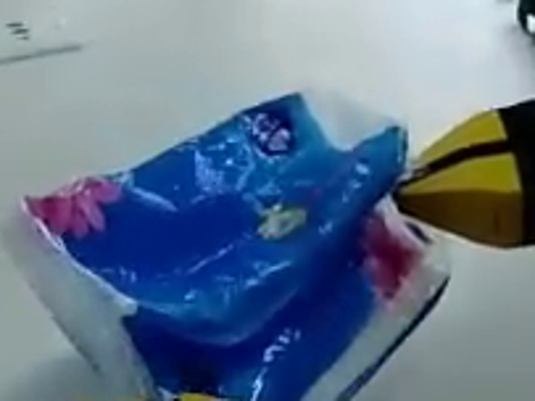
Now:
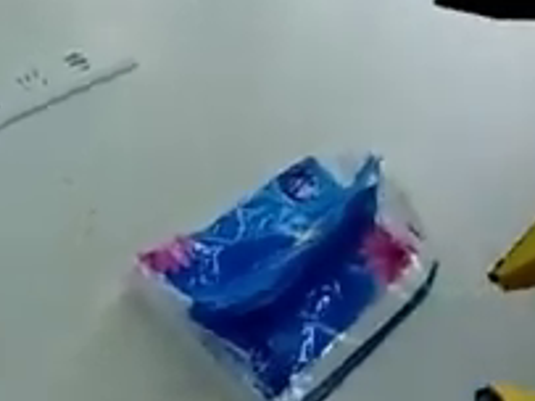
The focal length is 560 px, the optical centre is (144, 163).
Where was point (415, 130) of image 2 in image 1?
hidden
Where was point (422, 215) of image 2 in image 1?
hidden
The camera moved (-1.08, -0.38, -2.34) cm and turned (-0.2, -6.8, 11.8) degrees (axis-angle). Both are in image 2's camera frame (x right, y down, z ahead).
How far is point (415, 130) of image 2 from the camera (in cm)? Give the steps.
In image 1: hidden, so can't triangulate
Depth ≈ 35.8 cm
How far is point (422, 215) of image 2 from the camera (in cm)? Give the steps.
In image 1: hidden, so can't triangulate
Depth ≈ 30.0 cm
